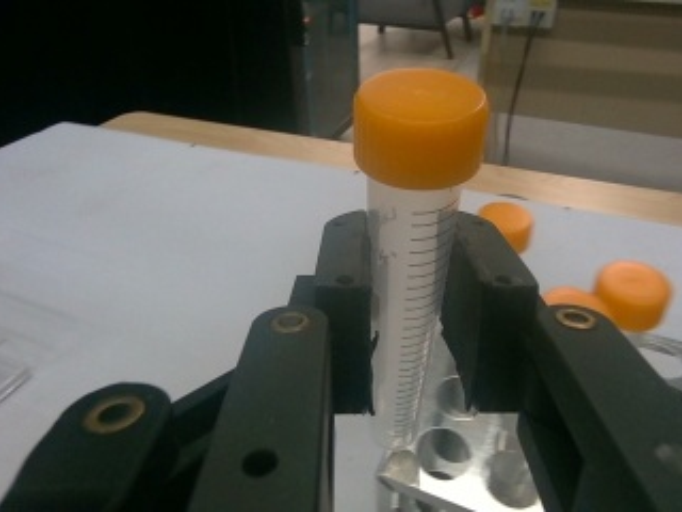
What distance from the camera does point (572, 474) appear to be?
0.204ft

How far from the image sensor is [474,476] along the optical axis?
0.14 m

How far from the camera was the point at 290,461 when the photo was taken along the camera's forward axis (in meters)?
0.05

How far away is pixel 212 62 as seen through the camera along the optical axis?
1.41 meters

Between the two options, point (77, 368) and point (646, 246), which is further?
point (646, 246)

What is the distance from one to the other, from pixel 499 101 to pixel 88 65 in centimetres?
117.0

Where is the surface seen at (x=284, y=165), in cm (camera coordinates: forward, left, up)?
(48.6, 5.8, 9.4)

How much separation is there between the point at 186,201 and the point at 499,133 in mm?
1325

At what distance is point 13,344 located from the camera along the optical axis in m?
0.30

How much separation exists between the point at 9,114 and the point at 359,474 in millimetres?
1153

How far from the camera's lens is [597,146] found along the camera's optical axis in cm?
202.0

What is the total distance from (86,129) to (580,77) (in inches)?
51.50

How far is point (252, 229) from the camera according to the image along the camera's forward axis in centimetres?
39.6

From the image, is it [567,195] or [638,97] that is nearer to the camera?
[567,195]

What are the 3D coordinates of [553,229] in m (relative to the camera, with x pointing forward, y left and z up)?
(0.374, -0.177, 0.022)

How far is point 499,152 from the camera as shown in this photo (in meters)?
1.55

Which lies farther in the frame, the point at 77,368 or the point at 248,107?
the point at 248,107

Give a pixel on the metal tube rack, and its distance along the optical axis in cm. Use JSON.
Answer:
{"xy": [452, 434], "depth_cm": 15.7}

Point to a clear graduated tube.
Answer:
(410,267)
